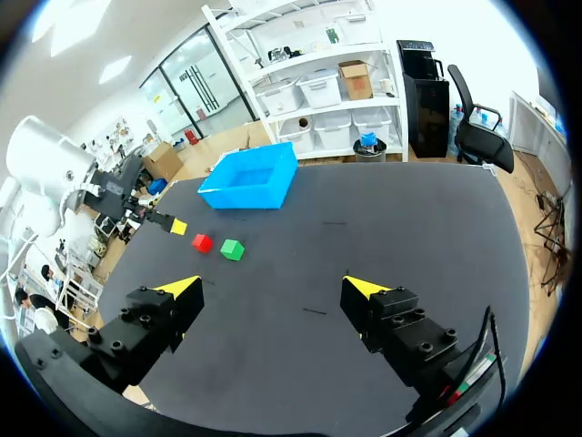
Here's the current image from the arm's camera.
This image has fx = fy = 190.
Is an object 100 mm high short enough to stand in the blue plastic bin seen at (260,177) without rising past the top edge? No.
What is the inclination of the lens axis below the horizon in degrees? ~45°.
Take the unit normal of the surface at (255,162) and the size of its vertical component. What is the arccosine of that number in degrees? ~83°.
